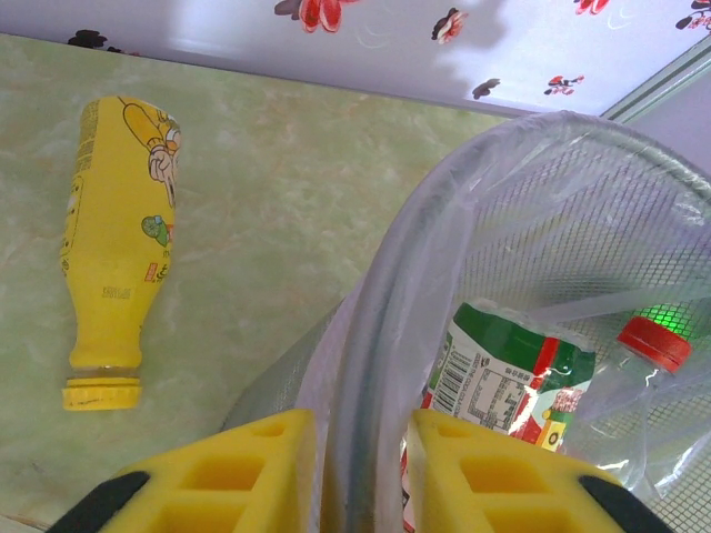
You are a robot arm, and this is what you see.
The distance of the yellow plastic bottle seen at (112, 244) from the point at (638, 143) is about 28.4 centimeters.
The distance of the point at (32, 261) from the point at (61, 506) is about 16.3 centimeters.
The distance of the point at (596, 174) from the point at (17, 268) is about 35.5 centimeters.
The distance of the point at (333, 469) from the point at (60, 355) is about 29.0 centimeters.
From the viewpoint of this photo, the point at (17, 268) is 29.9 centimeters away.
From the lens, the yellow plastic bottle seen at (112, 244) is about 27.3 centimeters away.
